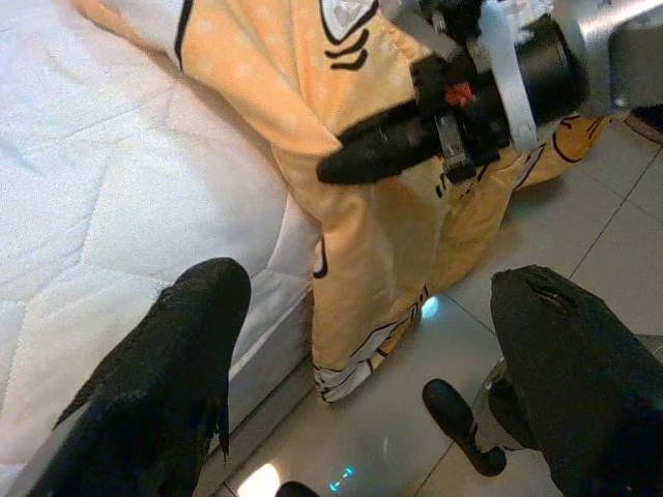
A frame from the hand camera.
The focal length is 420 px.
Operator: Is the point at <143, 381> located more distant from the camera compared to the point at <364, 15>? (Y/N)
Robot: N
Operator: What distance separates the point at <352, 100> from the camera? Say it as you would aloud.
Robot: Twenty-eight centimetres
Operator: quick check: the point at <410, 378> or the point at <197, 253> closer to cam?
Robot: The point at <197, 253>
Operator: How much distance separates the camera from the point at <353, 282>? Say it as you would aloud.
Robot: Thirty-three centimetres
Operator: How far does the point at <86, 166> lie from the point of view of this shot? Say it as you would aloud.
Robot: Twenty-six centimetres
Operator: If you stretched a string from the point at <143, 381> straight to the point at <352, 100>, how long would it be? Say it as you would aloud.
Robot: Twenty-five centimetres
